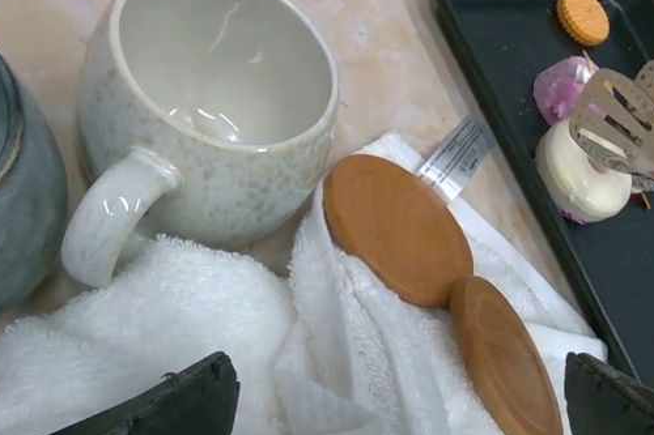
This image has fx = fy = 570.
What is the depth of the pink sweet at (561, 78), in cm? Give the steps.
Physical span ≈ 4.2 cm
Endpoints: (543, 114), (573, 56)
Apparent span = sqrt((573 - 543)^2 + (114 - 56)^2) = 65 px
Distance from the camera = focal length * physical span / apparent span = 570 * 4.2 / 65 = 36.8 cm
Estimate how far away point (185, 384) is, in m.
0.12
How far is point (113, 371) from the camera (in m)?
0.17
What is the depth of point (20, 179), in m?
0.16
